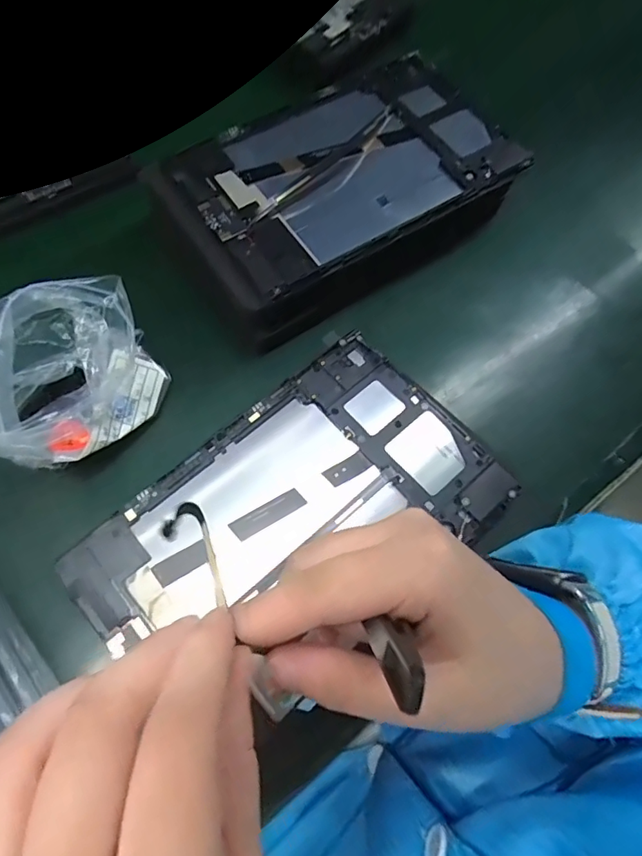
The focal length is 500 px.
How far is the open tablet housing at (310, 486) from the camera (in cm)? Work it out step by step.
Edges: (117, 655), (445, 406)
Actual size ≈ 24.5 cm
Apparent size = √((445 - 117)² + (655 - 406)²) = 412 px
Depth = focal length × actual size / apparent size = 500 × 24.5 / 412 = 29.7 cm
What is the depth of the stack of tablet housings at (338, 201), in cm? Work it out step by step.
Edges: (191, 272), (476, 110)
Actual size ≈ 25.2 cm
Apparent size = √((476 - 191)² + (272 - 110)²) = 328 px
Depth = focal length × actual size / apparent size = 500 × 25.2 / 328 = 38.4 cm
